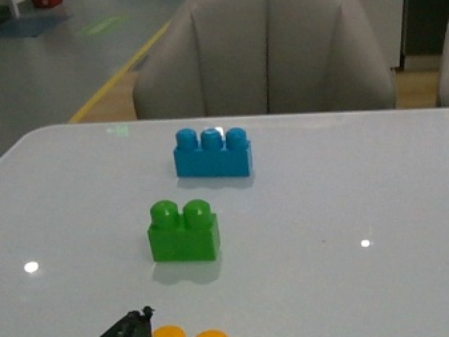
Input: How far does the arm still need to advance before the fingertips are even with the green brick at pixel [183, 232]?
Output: about 356 mm
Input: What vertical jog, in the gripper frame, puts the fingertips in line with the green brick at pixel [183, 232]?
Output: down by 228 mm
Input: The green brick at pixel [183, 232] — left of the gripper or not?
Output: yes
